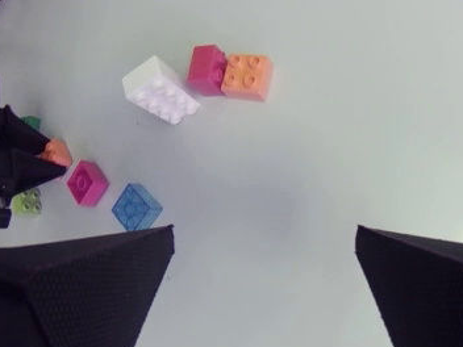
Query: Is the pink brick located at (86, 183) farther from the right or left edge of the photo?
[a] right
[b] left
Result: [a]
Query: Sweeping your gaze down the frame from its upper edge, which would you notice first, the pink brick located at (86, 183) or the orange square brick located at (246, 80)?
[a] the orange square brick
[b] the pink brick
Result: [a]
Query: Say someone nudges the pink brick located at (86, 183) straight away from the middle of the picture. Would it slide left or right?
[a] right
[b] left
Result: [b]
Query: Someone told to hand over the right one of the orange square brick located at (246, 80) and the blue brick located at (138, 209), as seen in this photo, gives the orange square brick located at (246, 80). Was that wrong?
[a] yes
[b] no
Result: [b]
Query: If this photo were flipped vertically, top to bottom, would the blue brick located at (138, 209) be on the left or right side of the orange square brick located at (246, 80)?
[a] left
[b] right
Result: [a]
